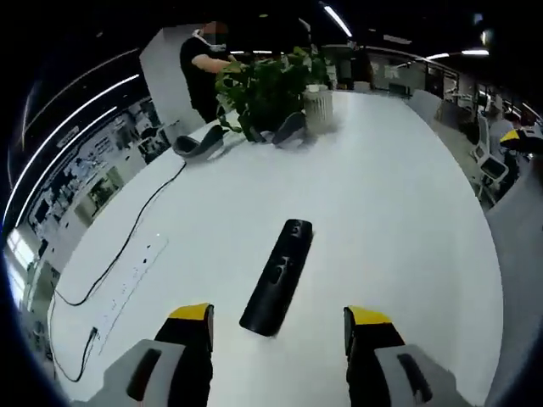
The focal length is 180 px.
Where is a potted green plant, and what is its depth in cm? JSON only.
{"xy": [263, 89], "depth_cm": 38.5}
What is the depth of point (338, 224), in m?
0.246
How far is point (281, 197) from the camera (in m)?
0.306
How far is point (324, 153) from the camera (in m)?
0.393
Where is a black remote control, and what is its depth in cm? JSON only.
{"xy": [265, 313], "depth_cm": 16.2}
